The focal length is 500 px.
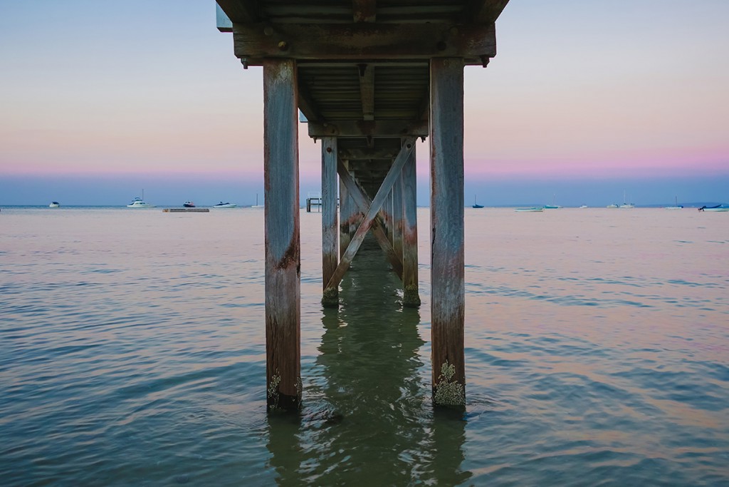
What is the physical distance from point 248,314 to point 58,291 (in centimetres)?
559

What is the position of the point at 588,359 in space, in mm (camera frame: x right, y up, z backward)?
(2957, -1532, -6641)

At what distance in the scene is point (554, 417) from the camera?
15.4 feet

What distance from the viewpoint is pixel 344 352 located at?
6895 millimetres

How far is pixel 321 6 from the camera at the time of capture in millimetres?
4332

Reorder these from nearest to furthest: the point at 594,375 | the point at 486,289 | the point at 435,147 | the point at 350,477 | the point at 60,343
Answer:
the point at 350,477 → the point at 435,147 → the point at 594,375 → the point at 60,343 → the point at 486,289

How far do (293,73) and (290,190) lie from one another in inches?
40.4

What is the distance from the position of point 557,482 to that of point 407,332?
15.0 feet

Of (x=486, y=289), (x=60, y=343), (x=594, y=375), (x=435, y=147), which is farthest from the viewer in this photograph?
(x=486, y=289)

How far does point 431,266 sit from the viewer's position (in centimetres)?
455

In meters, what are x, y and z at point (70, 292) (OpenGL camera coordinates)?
(-7.03, -1.17, -12.01)

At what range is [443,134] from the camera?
172 inches

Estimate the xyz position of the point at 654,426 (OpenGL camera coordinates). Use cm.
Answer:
(260, -164, -452)

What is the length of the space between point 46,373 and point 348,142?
837 centimetres

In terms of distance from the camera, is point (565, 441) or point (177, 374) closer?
point (565, 441)

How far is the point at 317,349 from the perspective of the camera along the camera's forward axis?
7.14 metres

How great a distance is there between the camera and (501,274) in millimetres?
15883

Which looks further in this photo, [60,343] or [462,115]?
[60,343]

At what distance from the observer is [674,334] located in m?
8.00

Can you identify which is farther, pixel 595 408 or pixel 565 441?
pixel 595 408

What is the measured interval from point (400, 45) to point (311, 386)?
11.7 ft

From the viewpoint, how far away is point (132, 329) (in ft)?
27.3

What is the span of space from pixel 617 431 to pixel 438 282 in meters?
2.03
